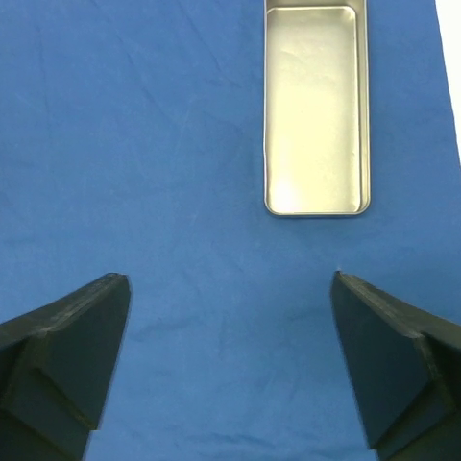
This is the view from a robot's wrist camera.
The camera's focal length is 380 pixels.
Input: Is the metal tray seen at (316, 79) left or right of the robot hand? Tell me briefly.
Output: My answer: right.
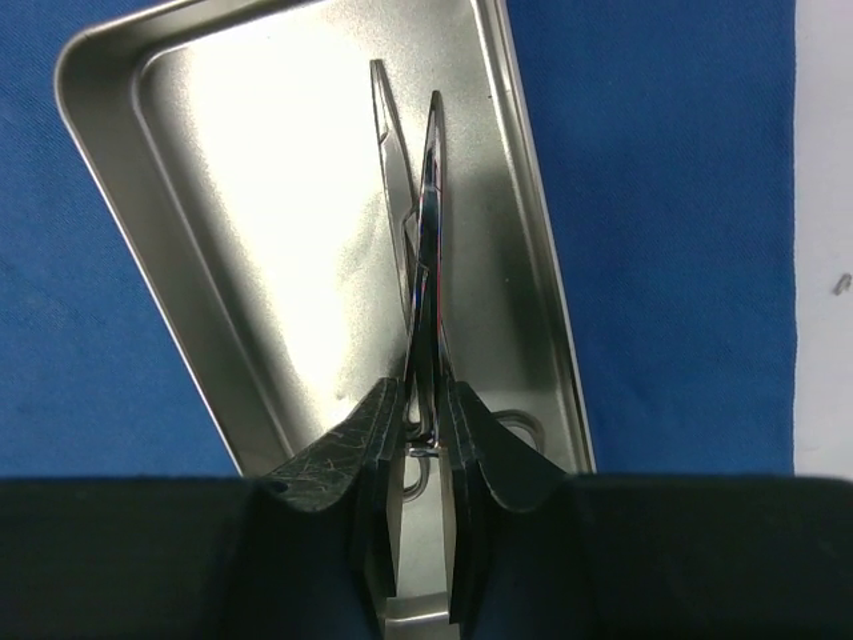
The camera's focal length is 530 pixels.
Input: Is the metal tray seen at (217, 116) left or right of the robot hand? Tell me briefly.
Output: My answer: left.
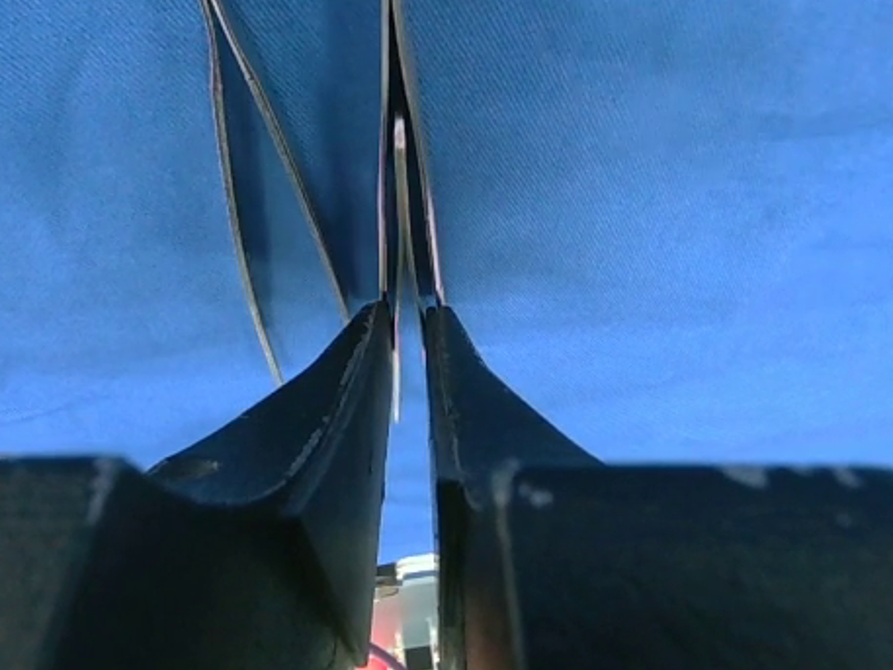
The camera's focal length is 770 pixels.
Input: Is the cloth seen at (739, 0) left or right of the robot hand? Tell me briefly.
Output: My answer: right.
